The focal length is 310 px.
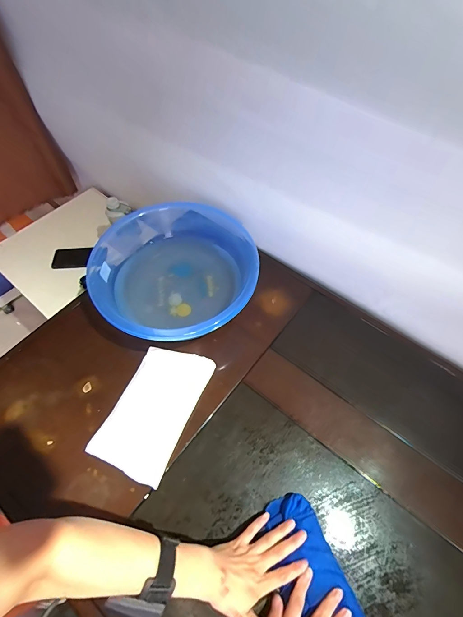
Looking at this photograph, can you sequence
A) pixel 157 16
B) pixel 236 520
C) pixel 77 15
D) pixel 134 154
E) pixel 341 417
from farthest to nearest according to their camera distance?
pixel 134 154 → pixel 157 16 → pixel 77 15 → pixel 341 417 → pixel 236 520

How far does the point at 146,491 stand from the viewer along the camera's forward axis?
19.82 inches

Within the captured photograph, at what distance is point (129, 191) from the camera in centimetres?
134.8

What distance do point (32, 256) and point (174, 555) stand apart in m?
1.157

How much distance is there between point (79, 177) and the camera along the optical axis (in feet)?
3.921

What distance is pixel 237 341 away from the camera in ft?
2.087

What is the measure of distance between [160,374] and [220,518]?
255 millimetres

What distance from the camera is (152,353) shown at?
24.11 inches

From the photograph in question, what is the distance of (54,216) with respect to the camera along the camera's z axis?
1127 mm

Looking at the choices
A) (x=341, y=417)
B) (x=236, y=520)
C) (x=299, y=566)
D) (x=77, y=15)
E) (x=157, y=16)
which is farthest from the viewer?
(x=157, y=16)

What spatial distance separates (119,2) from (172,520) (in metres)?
1.258

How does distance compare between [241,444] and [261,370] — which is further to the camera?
[261,370]

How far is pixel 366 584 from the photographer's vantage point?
17.67 inches

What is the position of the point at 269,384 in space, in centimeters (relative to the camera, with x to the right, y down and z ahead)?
(7.2, 14.5, 59.6)

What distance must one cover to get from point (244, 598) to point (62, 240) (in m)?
1.225

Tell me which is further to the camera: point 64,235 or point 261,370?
point 64,235

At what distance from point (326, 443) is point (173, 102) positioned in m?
1.106

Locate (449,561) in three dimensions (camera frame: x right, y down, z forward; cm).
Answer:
(31.4, 36.5, 45.4)

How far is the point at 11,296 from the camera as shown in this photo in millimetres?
1528

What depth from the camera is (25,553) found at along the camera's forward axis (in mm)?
262

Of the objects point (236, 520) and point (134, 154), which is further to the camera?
point (134, 154)

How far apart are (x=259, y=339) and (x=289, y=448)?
0.209m

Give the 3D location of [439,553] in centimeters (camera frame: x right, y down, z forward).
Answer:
(30.4, 35.8, 45.9)
